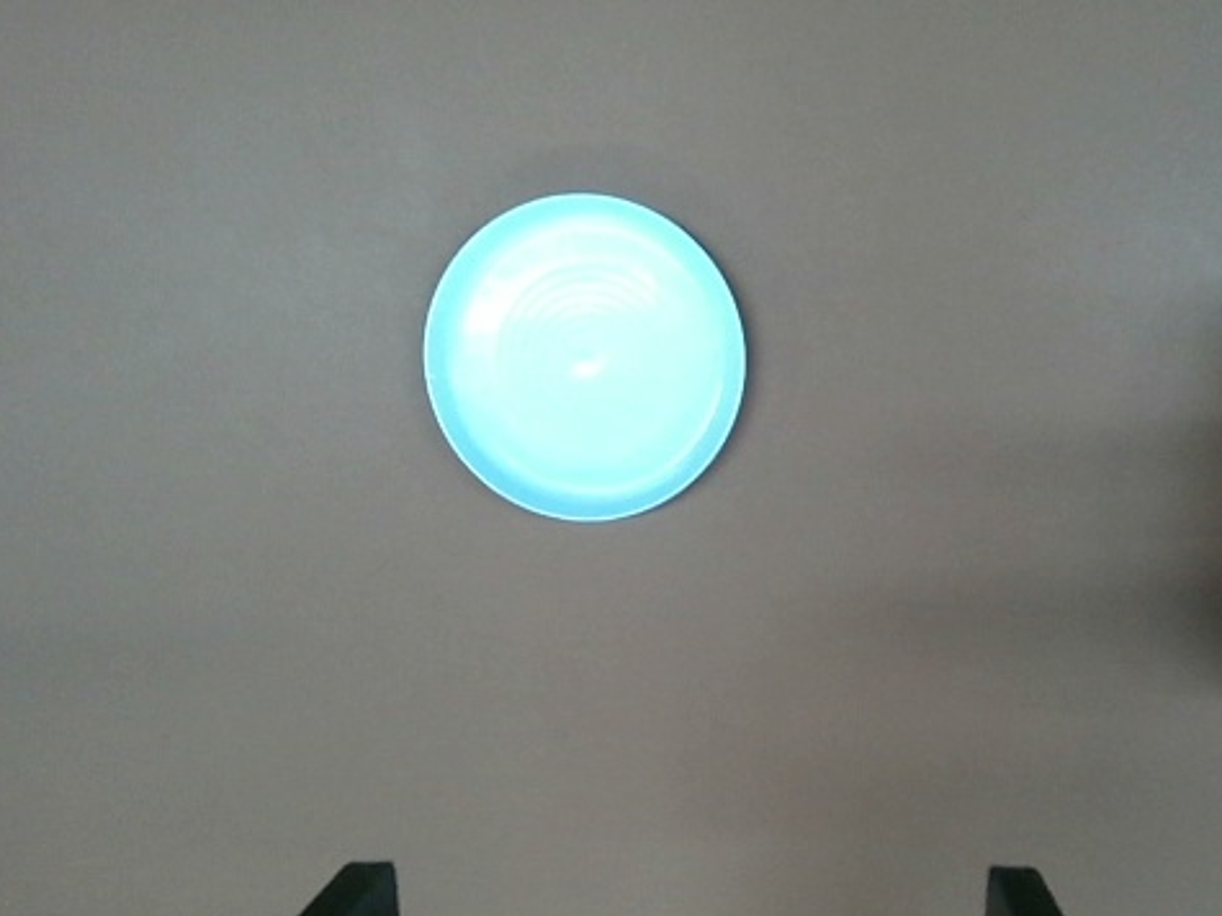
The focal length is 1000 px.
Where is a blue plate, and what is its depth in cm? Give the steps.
Pixel: (582, 322)
Edges: (585, 194), (585, 521)
Size in pixels = 521 - 194 = 327 px
Physical size ≈ 18.6 cm
Depth = focal length · physical size / size in pixels = 1000 · 18.6 / 327 = 56.9 cm
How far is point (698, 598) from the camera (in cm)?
61.6
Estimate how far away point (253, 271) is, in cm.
58.4
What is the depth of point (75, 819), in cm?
65.4
